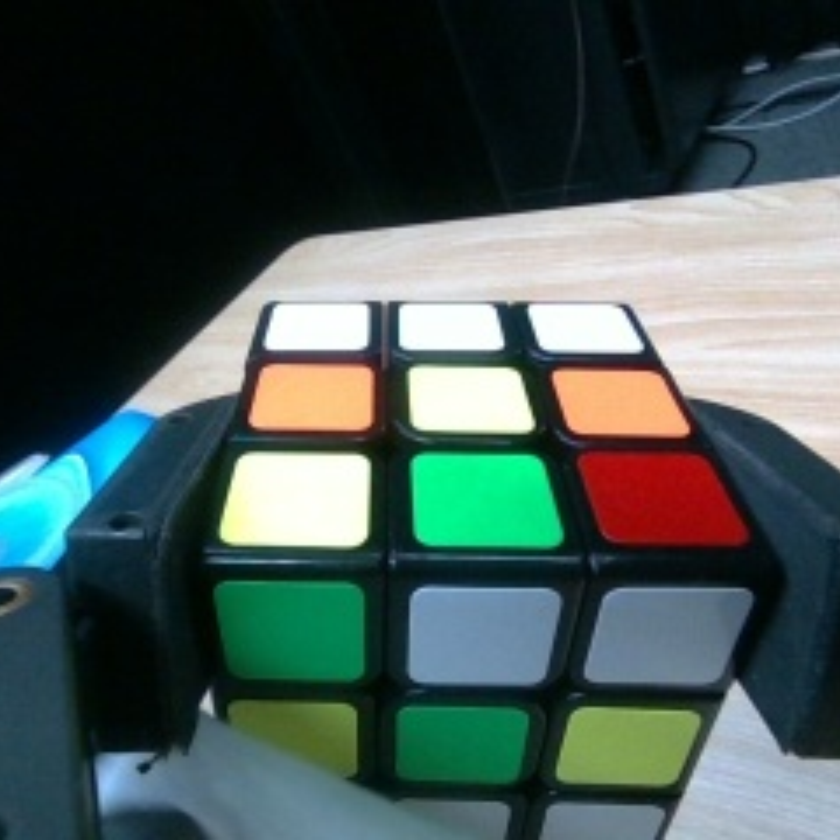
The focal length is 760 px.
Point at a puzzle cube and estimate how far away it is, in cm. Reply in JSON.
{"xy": [477, 526], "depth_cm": 7.6}
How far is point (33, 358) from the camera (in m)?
0.999
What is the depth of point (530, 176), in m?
1.608
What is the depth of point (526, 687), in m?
0.081
